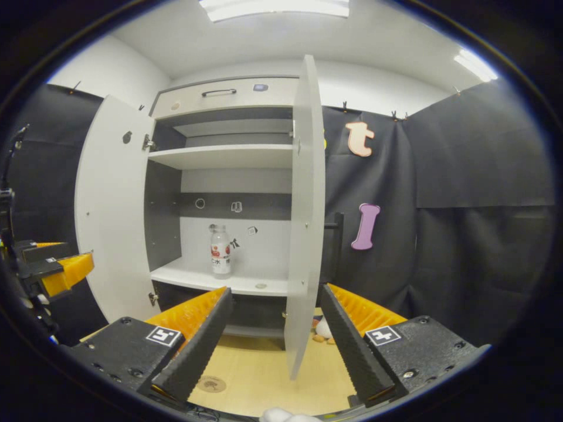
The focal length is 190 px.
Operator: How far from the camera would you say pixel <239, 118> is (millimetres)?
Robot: 557 millimetres from the camera.
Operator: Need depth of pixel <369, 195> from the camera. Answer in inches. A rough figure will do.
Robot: It's 36 inches away.
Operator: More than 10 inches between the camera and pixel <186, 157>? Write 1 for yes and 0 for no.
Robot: 1
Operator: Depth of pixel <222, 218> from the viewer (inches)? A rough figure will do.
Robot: Somewhere near 27 inches.
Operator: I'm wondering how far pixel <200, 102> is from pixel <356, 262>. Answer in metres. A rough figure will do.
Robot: Just about 1.07 metres.
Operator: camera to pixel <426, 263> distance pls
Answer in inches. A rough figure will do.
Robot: The camera is 32 inches from pixel <426, 263>.
